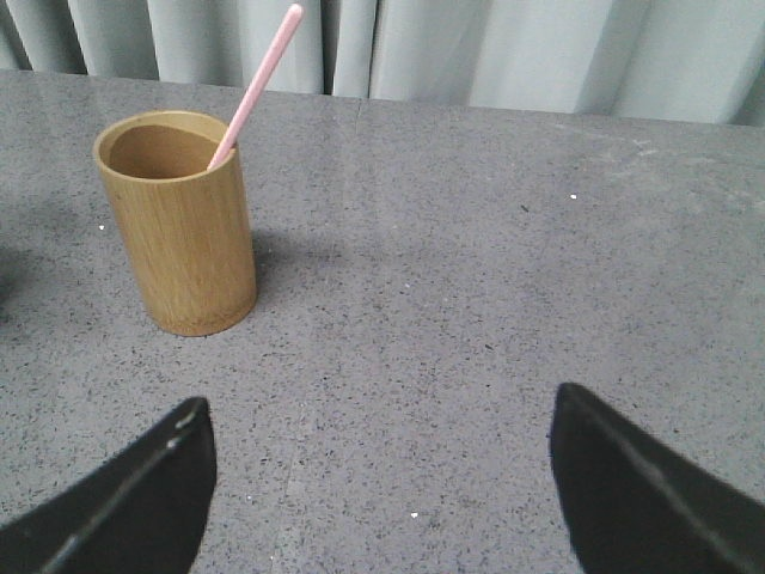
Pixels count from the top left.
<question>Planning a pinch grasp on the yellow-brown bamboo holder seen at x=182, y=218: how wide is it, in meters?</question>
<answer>Approx. 0.075 meters</answer>
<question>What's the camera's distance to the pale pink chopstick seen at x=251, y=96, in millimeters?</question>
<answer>Approx. 324 millimeters</answer>
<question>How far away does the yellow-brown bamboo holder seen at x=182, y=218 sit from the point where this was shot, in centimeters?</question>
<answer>Approx. 33.3 centimeters</answer>
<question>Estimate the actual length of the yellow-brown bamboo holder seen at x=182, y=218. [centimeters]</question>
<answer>Approx. 14.8 centimeters</answer>
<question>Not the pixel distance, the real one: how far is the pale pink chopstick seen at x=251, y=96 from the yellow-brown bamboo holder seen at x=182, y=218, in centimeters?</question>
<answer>Approx. 7.8 centimeters</answer>
